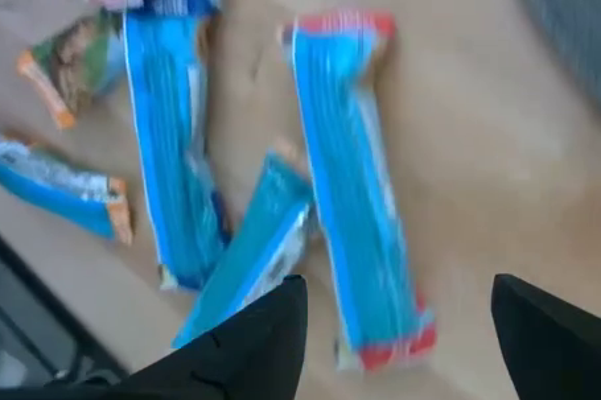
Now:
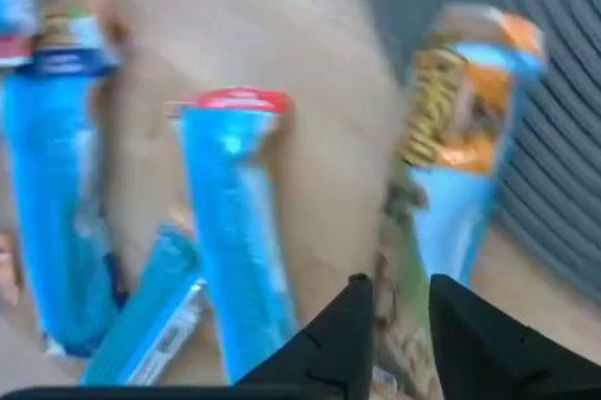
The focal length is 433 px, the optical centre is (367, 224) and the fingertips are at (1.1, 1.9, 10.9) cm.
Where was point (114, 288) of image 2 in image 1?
[220, 225]
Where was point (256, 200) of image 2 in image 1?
[365, 124]
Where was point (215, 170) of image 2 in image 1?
[325, 94]
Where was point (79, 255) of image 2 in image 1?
[191, 190]
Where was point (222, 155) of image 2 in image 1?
[331, 78]
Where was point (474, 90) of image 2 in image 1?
out of view
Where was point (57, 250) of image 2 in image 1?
[172, 184]
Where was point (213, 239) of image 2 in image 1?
[324, 162]
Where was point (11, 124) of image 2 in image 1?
[130, 60]
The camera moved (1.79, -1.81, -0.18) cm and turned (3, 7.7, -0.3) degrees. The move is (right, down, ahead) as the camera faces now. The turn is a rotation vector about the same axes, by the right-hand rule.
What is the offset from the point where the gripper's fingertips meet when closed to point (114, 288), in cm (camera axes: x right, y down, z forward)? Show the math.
Match in image 1: (220, 225)
Lens distortion: small
Corrected for the turn = (220, 225) rotated by (-3, -7.7, 0.3) degrees = (151, 247)
Parallax in y = 247 - 288 = -41 px
Pixels from centre = 247 - 224 = 23 px
Depth = (focal length * move down - pixels from centre * move ahead) / parallax = (433 * (-1.81) - 23 * (-0.18)) / (-41) = (-783.73 - (-4.14)) / (-41) = -779.59 / (-41) = 19.0 cm
Right of the camera = (x - centre x) * depth / focal length = (114 - 367) * 19.0 / 433 = -11.1 cm
Down from the camera = (y - centre y) * depth / focal length = (288 - 224) * 19.0 / 433 = 2.8 cm
Offset = (right, down, depth) - fingertips = (-11.1, 2.8, 19.0) - (1.1, 1.9, 10.9) = (-12.2, 0.9, 8.1) cm
Between the fingers? no
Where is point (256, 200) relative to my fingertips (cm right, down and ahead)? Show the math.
Match in image 1: (365, 124)
Lens distortion: small
Corrected for the turn = (365, 124) rotated by (-3, -7.7, 0.3) degrees = (307, 147)
Parallax in y = 147 - 200 = -53 px
Pixels from centre = 147 - 224 = -77 px
Depth = (focal length * move down - pixels from centre * move ahead) / parallax = (433 * (-1.81) - (-77) * (-0.18)) / (-53) = (-783.73 - 13.86) / (-53) = -797.59 / (-53) = 15.0 cm
Right of the camera = (x - centre x) * depth / focal length = (256 - 367) * 15.0 / 433 = -3.8 cm
Down from the camera = (y - centre y) * depth / focal length = (200 - 224) * 15.0 / 433 = -0.8 cm
Offset = (right, down, depth) - fingertips = (-3.8, -0.8, 15.0) - (1.1, 1.9, 10.9) = (-4.9, -2.7, 4.1) cm
Between the fingers? no
